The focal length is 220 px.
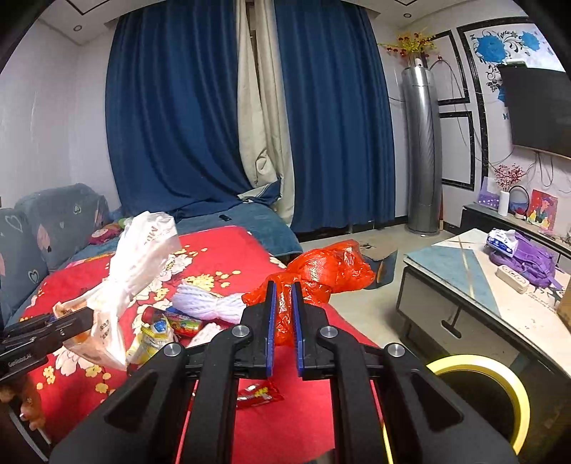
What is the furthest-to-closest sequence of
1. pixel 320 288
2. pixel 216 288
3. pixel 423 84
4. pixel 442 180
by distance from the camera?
pixel 442 180 → pixel 423 84 → pixel 216 288 → pixel 320 288

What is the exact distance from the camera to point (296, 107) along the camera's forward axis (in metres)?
1.668

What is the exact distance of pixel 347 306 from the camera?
1.169 metres

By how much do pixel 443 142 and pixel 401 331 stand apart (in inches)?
78.69

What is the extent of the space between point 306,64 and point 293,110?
503 millimetres

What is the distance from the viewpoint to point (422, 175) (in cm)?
183.0

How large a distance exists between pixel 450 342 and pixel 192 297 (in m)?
0.817

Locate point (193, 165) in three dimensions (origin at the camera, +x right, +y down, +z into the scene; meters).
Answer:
(-0.752, -0.573, 1.643)

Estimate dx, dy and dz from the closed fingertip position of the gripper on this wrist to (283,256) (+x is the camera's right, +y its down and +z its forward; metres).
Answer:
(-0.005, 0.071, 0.943)

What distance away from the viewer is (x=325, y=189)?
1941 millimetres

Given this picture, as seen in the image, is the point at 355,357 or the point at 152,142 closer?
the point at 355,357

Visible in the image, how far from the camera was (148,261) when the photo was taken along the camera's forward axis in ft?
0.574

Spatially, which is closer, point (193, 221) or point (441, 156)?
point (193, 221)

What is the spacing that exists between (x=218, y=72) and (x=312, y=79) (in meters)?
0.825

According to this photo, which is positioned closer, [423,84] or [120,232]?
[120,232]

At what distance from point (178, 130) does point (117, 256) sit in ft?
5.704

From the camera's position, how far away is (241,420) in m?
0.164

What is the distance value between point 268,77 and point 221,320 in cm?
183.2

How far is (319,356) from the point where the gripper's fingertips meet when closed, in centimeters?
6.5

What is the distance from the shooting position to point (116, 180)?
55.11 inches

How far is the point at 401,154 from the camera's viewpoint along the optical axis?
2.040 meters

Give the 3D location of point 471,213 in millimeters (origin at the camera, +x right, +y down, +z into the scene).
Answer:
(1530, -171, 1294)

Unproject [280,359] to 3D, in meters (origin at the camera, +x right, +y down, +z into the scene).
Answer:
(-0.005, 0.157, 0.244)

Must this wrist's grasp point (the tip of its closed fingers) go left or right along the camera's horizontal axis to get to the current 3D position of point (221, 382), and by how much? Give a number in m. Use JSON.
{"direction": "left", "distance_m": 0.018}

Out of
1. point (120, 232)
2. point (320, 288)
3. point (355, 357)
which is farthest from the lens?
point (120, 232)

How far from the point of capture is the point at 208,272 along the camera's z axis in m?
0.475

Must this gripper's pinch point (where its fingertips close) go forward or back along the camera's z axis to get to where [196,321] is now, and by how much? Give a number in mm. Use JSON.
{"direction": "forward", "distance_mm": 154}
